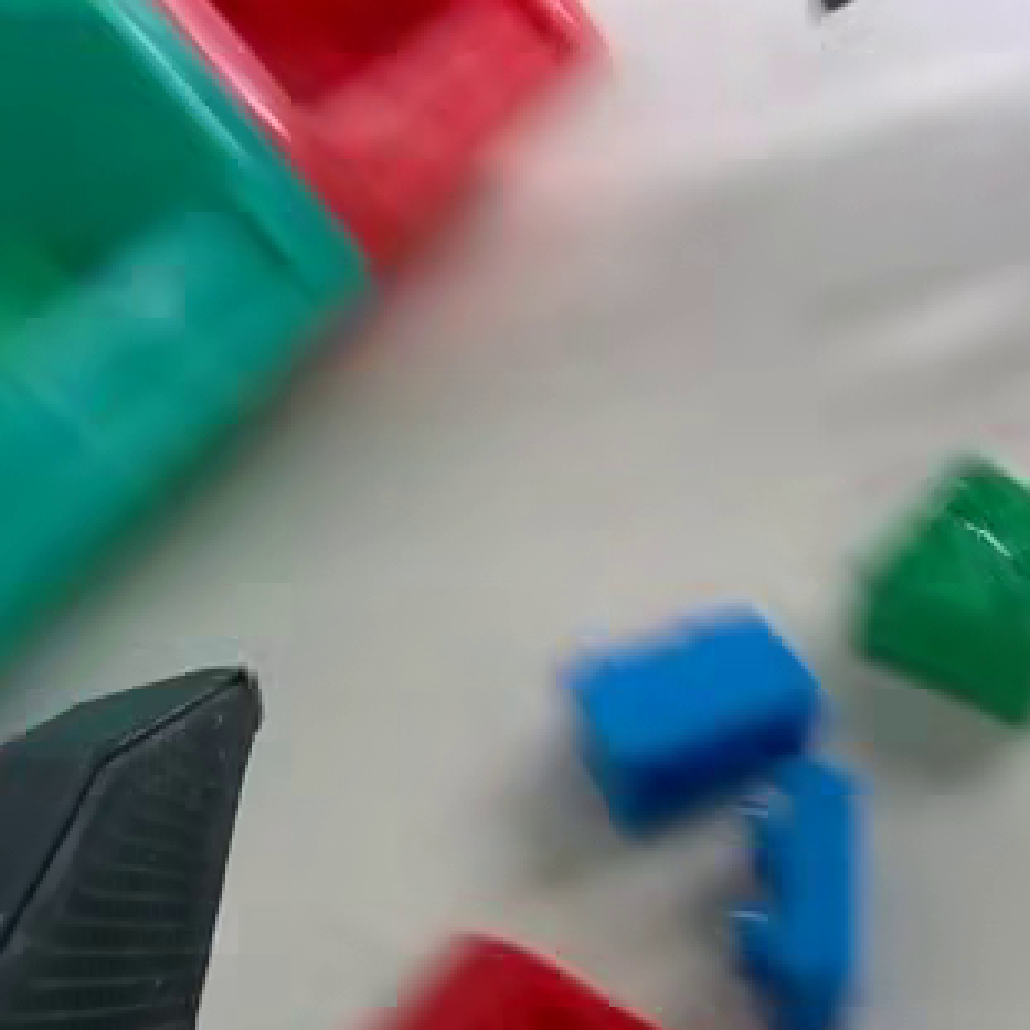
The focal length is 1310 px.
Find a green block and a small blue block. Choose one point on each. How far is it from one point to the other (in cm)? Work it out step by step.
Green block: pixel (981, 587), depth ≈ 19.2 cm
Small blue block: pixel (796, 948), depth ≈ 15.4 cm
Offset in the image plane ≈ 5.5 cm
Depth offset = 19.2 - 15.4 = 3.8 cm
Distance = √(offset in the image plane² + depth offset²) = √(5.5² + 3.8²) = 6.7 cm
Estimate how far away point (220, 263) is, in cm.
23.3
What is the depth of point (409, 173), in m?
0.265
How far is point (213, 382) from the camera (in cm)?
22.2
